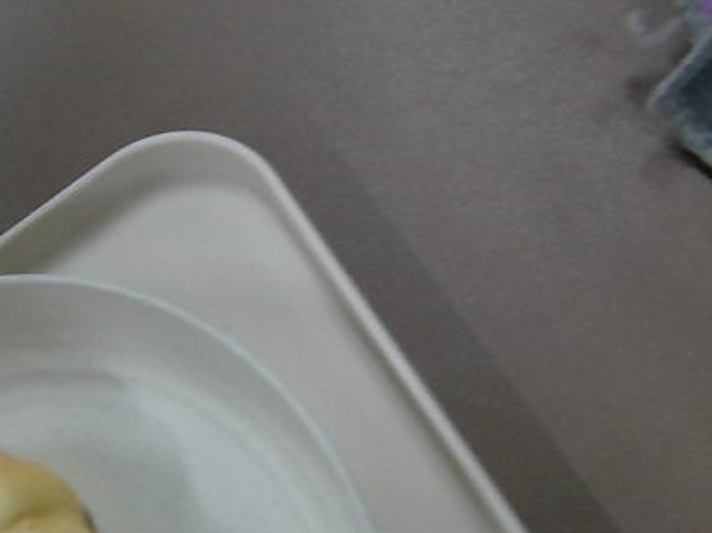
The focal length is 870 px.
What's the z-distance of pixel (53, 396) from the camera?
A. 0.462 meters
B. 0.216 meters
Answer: B. 0.216 meters
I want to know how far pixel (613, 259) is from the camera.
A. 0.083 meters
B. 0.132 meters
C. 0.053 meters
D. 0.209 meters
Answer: D. 0.209 meters
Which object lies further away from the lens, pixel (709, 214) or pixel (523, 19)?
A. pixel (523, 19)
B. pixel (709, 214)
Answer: A. pixel (523, 19)
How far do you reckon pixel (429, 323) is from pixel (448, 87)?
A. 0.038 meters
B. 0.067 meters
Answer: B. 0.067 meters
